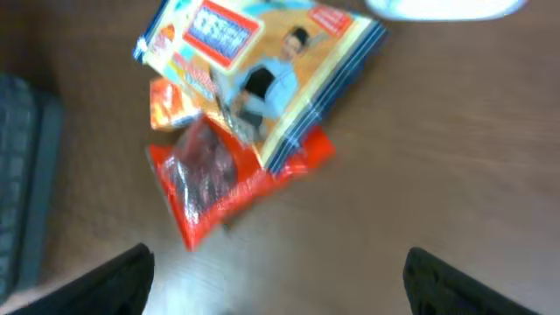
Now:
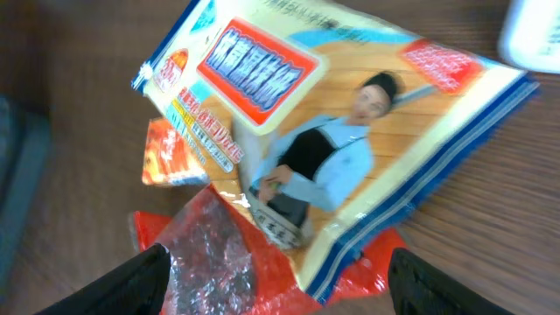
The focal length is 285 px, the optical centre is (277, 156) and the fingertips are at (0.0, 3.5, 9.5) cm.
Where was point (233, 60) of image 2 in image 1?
[206, 29]
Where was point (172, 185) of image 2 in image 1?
[174, 128]
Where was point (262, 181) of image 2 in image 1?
[232, 102]
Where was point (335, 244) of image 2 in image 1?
[281, 138]
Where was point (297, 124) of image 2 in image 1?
[250, 65]
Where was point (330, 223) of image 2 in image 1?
[277, 126]
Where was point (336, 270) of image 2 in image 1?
[283, 154]
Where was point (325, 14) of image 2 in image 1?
out of view
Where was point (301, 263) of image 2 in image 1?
[261, 151]
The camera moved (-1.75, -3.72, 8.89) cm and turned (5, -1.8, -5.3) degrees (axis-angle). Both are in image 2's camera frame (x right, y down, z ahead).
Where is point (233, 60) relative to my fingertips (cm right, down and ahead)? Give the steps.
Match in image 1: (206, 29)
Lens distortion: small
With the camera's turn undone = (206, 29) rotated by (-5, 1.8, 5.3) degrees = (228, 53)
Disparity in y = 53 - 60 = -7 px, too small to triangulate
Depth ≈ 17.3 cm
Right of the camera = (x - centre x) × depth / focal length = (233 - 277) × 17.3 / 285 = -2.7 cm
Down from the camera = (y - centre y) × depth / focal length = (60 - 156) × 17.3 / 285 = -5.8 cm
Offset = (right, down, depth) - fingertips = (-2.7, -5.8, 17.3) - (0.0, 3.5, 9.5) = (-2.7, -9.3, 7.8) cm
Between the fingers? no
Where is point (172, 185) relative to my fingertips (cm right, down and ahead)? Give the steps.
Match in image 1: (174, 128)
Lens distortion: small
With the camera's turn undone = (174, 128) rotated by (-5, 1.8, 5.3) degrees = (186, 144)
Disparity in y = 144 - 185 = -41 px
Pixels from centre = 144 - 156 = -12 px
Depth = (focal length × move down - pixels from centre × move ahead) / disparity = (285 × (-3.72) - (-12) × 8.89) / (-41) = (-1060.2 - (-106.68)) / (-41) = -953.52 / (-41) = 23.3 cm
Right of the camera = (x - centre x) × depth / focal length = (172 - 277) × 23.3 / 285 = -8.6 cm
Down from the camera = (y - centre y) × depth / focal length = (185 - 156) × 23.3 / 285 = 2.4 cm
Offset = (right, down, depth) - fingertips = (-8.6, 2.4, 23.3) - (0.0, 3.5, 9.5) = (-8.6, -1.1, 13.8) cm
Between the fingers? no
